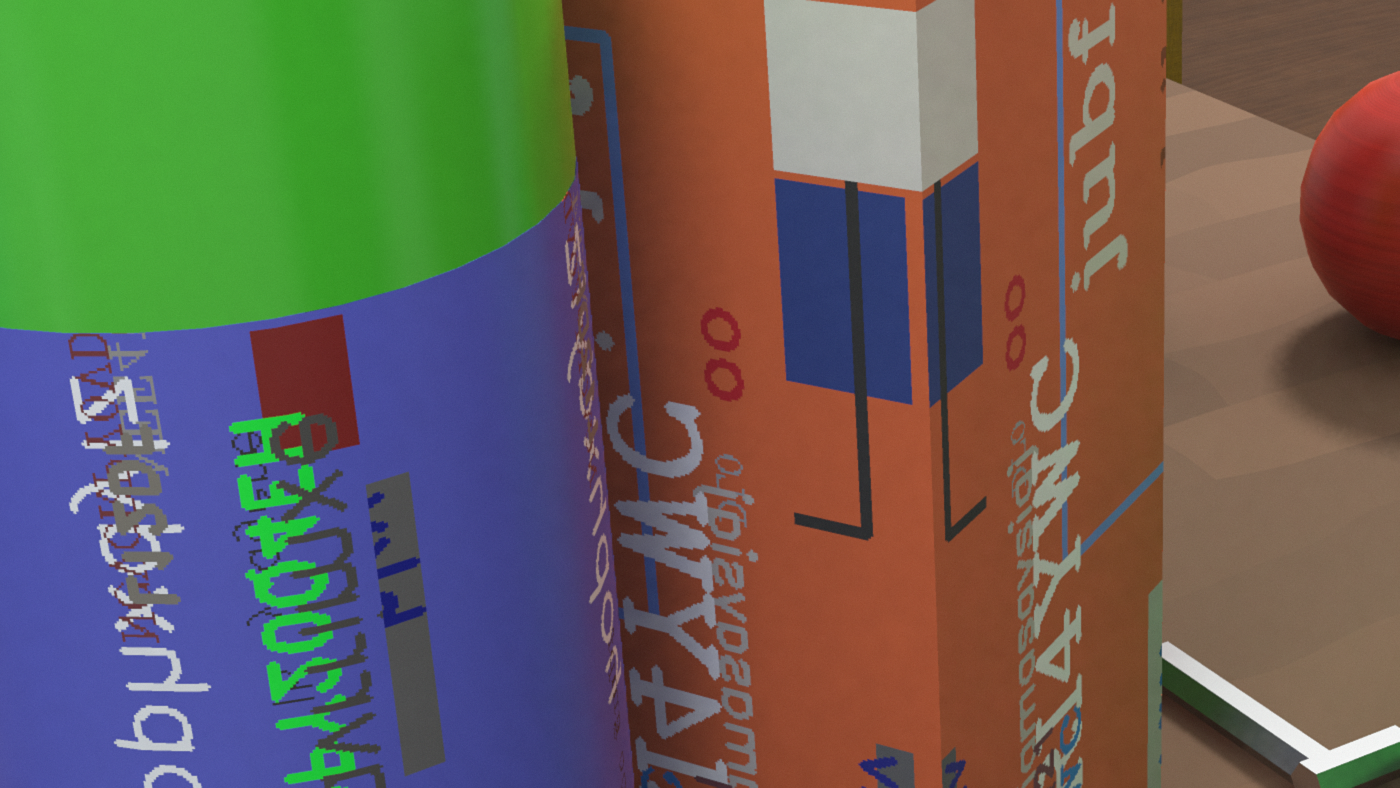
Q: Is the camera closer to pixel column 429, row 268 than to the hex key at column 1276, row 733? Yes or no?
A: Yes
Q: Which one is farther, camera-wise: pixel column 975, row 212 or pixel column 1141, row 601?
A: Pixel column 1141, row 601
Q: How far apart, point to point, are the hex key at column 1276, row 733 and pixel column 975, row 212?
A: Around 16.4 cm
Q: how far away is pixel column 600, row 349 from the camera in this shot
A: Around 32.5 cm
